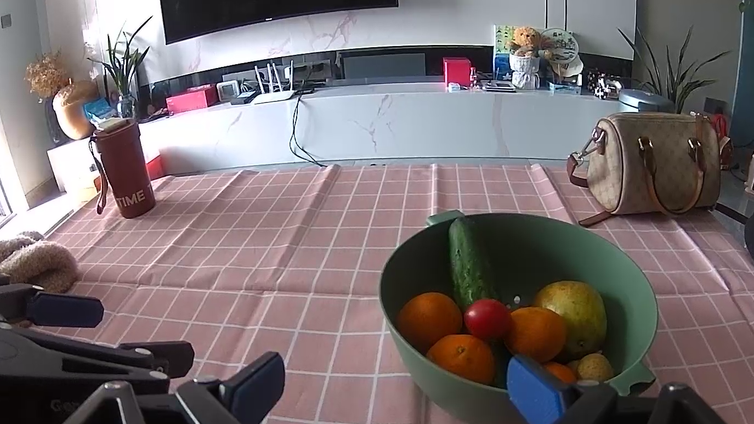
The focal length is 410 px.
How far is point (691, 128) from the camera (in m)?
0.444
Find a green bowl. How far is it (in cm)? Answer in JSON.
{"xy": [442, 396], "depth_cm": 23.0}
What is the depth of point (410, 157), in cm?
179.8
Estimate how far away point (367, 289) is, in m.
0.395
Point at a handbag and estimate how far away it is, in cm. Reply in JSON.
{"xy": [653, 163], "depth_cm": 44.4}
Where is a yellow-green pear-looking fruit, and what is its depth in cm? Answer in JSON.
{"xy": [577, 311], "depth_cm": 26.8}
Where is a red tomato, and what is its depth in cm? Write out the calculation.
Location: (487, 320)
Opposite edges: (464, 320), (510, 320)
Size in the image = 510 - 464 = 46 px
Actual size ~ 3.0 cm
Distance from the camera = focal length * actual size / size in the image = 410 * 3.0 / 46 = 26.7 cm
